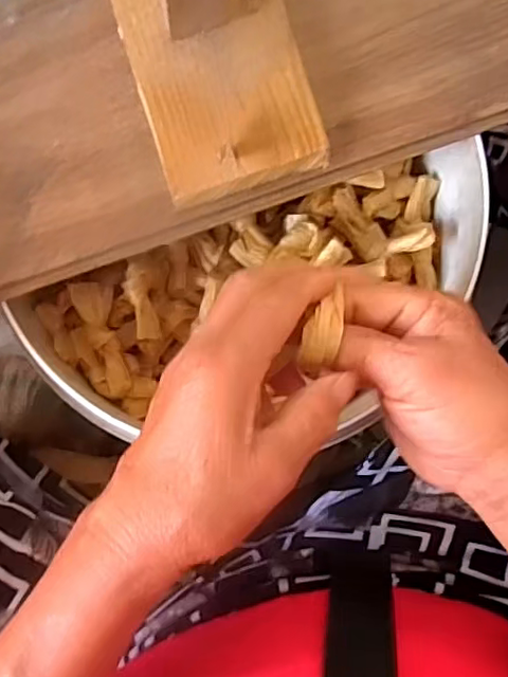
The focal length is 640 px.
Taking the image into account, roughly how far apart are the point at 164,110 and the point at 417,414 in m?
0.212

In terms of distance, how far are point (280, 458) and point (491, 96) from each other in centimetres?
26.1

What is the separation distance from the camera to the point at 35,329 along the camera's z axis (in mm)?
420

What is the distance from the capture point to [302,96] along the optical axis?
0.357m

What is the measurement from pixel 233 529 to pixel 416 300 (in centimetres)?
13.1

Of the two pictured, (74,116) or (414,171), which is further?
(414,171)

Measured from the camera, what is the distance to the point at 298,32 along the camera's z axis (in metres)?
0.379

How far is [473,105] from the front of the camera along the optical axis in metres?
0.380

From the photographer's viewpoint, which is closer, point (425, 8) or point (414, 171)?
point (425, 8)

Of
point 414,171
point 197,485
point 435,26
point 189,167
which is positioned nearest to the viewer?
point 197,485

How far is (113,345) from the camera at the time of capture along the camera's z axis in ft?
1.364

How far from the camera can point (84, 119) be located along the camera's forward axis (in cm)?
37.4

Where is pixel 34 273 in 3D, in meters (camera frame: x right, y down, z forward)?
(-0.125, -0.037, 0.363)

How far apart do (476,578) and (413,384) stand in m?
0.148

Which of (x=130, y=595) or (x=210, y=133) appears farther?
(x=210, y=133)

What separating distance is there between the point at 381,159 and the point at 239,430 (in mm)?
207

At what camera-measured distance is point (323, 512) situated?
40.2 cm

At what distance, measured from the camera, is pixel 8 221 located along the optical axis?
36.5 centimetres

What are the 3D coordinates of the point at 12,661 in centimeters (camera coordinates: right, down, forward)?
(-9.5, 12.7, 24.3)

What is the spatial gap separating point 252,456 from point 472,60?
0.910 ft

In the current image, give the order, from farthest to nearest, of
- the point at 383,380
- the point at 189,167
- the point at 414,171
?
the point at 414,171
the point at 189,167
the point at 383,380

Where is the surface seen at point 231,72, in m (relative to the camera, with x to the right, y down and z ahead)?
(-0.013, -0.144, 0.358)
